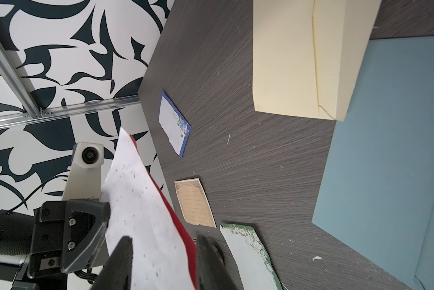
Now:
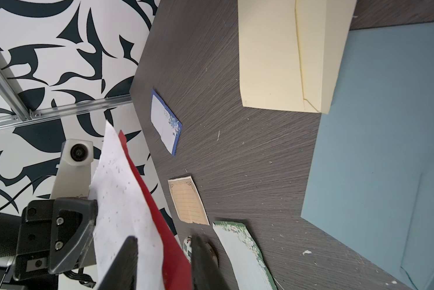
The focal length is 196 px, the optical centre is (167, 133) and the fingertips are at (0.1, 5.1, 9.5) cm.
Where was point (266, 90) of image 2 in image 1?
[280, 95]
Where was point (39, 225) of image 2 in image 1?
[52, 225]
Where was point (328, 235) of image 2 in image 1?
[339, 242]
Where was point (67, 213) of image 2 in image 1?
[79, 214]
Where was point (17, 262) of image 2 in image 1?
[31, 260]
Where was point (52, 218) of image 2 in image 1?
[65, 218]
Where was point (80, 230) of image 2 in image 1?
[93, 231]
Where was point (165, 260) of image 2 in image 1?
[189, 261]
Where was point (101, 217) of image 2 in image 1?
[115, 219]
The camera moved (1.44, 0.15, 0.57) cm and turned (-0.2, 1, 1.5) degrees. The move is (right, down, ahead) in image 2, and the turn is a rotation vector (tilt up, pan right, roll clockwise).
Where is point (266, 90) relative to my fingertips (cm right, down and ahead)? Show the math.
Same point in image 1: (280, 95)
Lens distortion: small
With the camera's turn undone = (280, 95) rotated by (0.2, -1, -1.5) degrees = (275, 92)
Parallax in x = 275 − 266 = 9 px, too small to triangulate
Depth by eye ≈ 27.2 cm
Right of the camera ≈ 13.9 cm
Down from the camera ≈ -5.7 cm
Offset = (right, down, depth) − fingertips = (13.9, -5.7, 27.2) − (0.1, 5.1, 9.5) = (13.8, -10.8, 17.7) cm
Would the fingertips close on that exact spot? no
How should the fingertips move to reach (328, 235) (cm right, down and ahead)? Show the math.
Same point in image 1: (339, 242)
Lens distortion: small
With the camera's turn undone = (339, 242) rotated by (0.2, -1, -1.5) degrees = (335, 235)
Parallax in x = 335 − 328 = 7 px, too small to triangulate
Depth by eye ≈ 24.6 cm
Right of the camera ≈ 20.3 cm
Down from the camera ≈ 11.9 cm
Offset = (right, down, depth) − fingertips = (20.3, 11.9, 24.6) − (0.1, 5.1, 9.5) = (20.2, 6.8, 15.1) cm
Would the fingertips close on that exact spot? no
